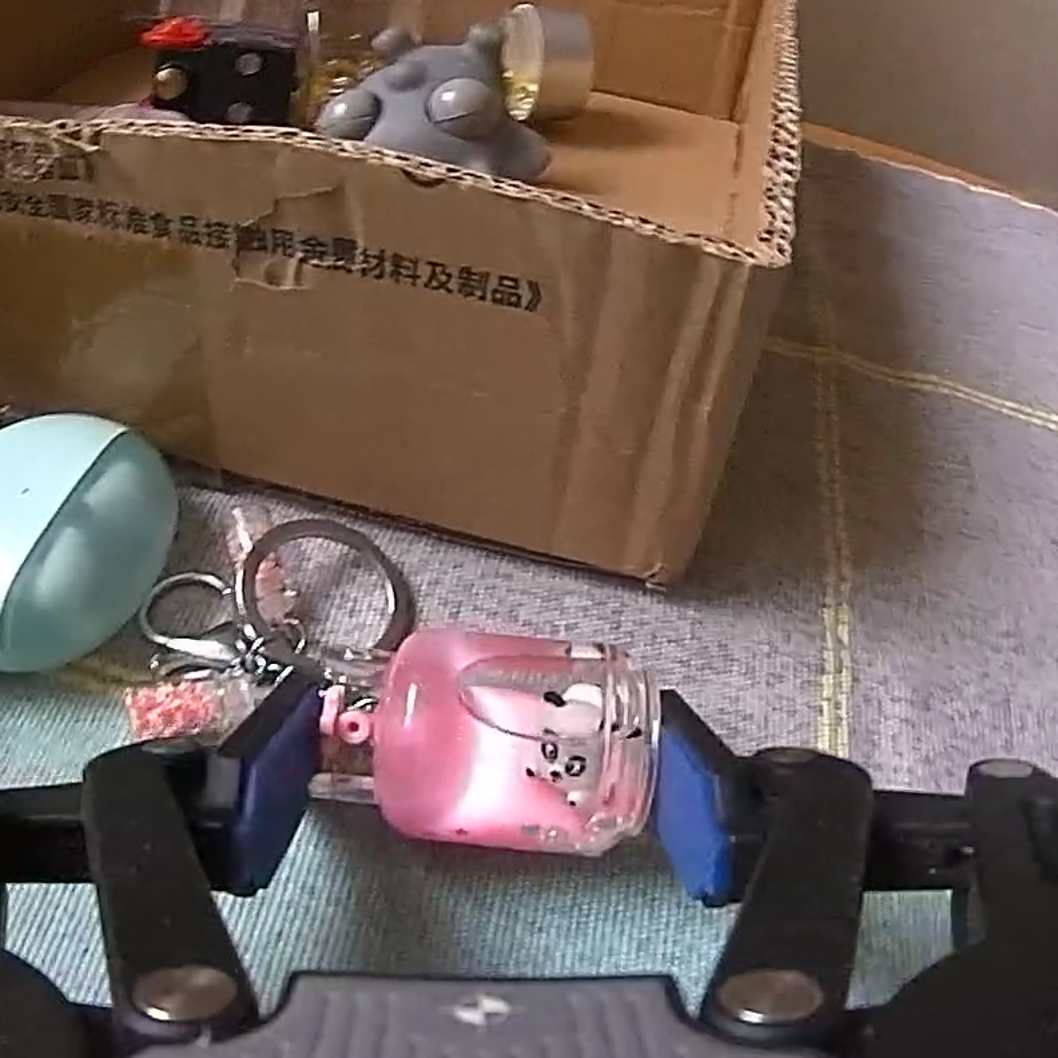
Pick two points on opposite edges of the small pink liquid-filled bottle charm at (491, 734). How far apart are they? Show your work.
Actual size ≈ 2.8 cm
Edges: (479, 848), (502, 635)
Apparent size = √((502 − 479)² + (848 − 635)²) = 214 px
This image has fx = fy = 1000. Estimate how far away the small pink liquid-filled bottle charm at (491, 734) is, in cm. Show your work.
Distance from the camera = focal length × actual size / apparent size = 1000 × 2.8 / 214 = 13.1 cm
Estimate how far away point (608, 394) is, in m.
0.16
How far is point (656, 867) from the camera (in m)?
0.15
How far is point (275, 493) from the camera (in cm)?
20.3
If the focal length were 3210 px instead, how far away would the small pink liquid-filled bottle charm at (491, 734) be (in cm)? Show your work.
Distance from the camera = focal length × actual size / apparent size = 3210 × 2.8 / 214 = 42.0 cm
